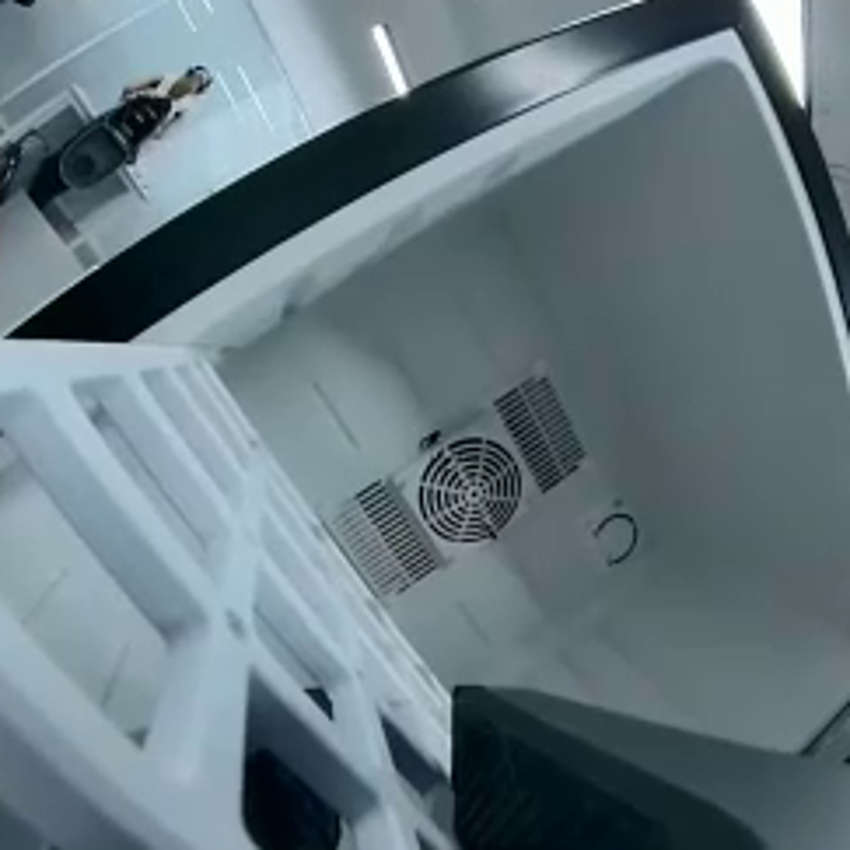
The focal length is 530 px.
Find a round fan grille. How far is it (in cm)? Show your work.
Position in the image: (473, 491)
Edge pixels: (470, 435), (470, 543)
Span in the image = 543 - 435 = 108 px
Actual span: about 8.4 cm
Distance from the camera = focal length * actual span / span in the image = 530 * 8.4 / 108 = 41.2 cm
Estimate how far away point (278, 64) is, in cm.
334.9
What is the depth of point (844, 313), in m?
0.189
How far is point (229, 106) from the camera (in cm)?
338.4
